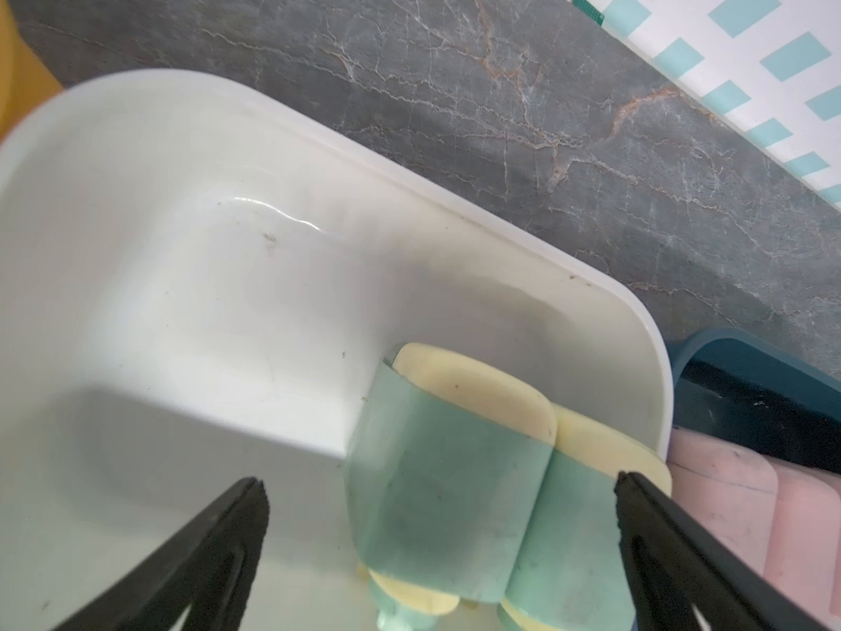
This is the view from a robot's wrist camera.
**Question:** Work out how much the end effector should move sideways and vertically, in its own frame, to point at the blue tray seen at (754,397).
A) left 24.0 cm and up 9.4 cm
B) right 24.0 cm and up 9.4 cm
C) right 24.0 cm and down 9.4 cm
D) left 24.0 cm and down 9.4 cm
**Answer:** C) right 24.0 cm and down 9.4 cm

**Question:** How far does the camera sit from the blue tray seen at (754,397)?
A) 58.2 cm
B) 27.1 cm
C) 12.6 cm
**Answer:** B) 27.1 cm

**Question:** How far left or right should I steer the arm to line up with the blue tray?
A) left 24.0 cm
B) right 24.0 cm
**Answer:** B) right 24.0 cm

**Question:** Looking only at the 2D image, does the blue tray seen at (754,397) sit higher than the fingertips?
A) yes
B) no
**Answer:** A) yes

